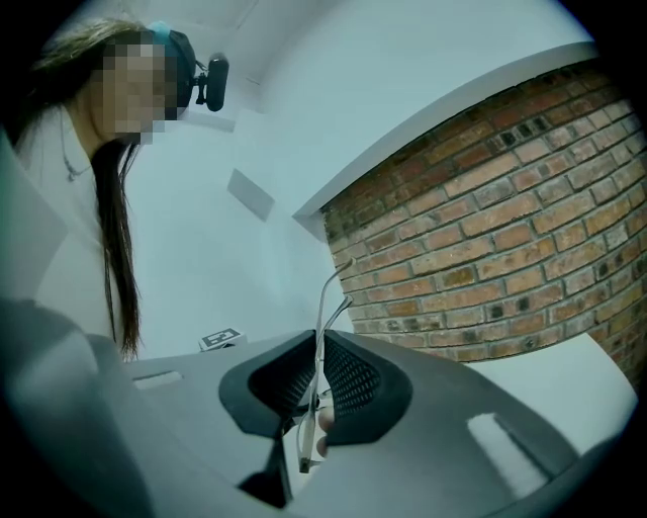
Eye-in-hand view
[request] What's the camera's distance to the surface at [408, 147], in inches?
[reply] About 15.7 inches.
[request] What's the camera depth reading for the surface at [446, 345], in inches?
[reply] The depth is 13.8 inches.
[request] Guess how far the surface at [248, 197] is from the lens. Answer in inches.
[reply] Estimated at 23.5 inches.
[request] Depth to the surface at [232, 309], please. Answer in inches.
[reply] Close to 18.1 inches.
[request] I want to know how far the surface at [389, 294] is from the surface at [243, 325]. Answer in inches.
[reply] Straight line: 20.1 inches.
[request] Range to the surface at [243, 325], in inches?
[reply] The depth is 18.0 inches.
